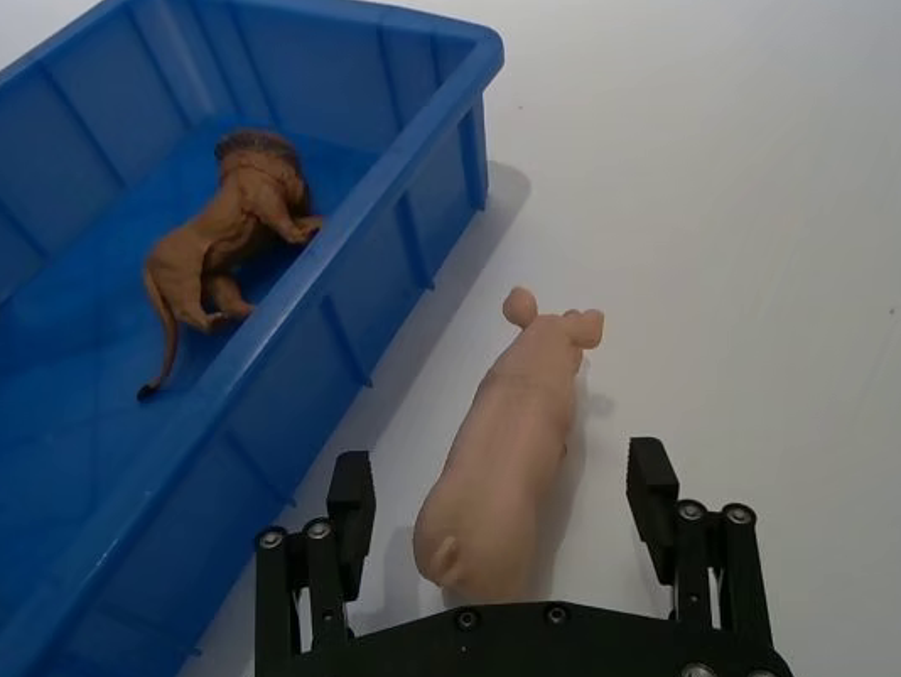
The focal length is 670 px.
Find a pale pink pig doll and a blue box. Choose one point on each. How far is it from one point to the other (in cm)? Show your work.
Pale pink pig doll: pixel (508, 441), depth ≈ 17.1 cm
Blue box: pixel (333, 17), depth ≈ 26.3 cm
Offset in the image plane ≈ 16.2 cm
Depth offset = 26.3 − 17.1 = 9.2 cm
Straight-line distance = √(offset in the image plane² + depth offset²) = √(16.2² + 9.2²) = 18.6 cm
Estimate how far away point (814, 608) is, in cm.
18.4
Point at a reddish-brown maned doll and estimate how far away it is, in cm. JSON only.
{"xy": [221, 235], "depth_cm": 24.8}
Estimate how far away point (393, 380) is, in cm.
24.0
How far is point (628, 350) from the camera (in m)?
0.24
